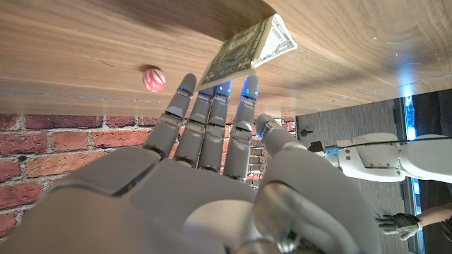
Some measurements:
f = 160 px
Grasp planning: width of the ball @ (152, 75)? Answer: 3.1 cm
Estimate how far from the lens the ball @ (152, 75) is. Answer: 23.5 cm
